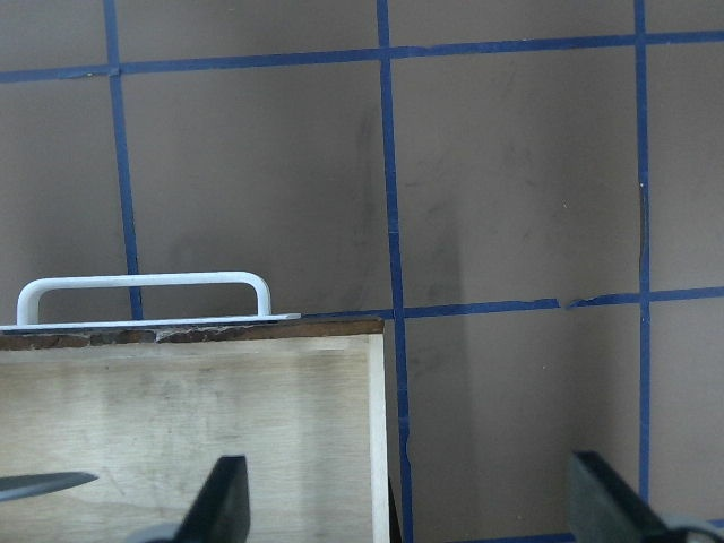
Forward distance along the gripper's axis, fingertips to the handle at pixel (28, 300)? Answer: 19.1 cm
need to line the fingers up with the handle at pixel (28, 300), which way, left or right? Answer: left
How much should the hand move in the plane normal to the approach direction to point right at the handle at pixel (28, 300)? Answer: left: 23.6 cm; up: 2.2 cm
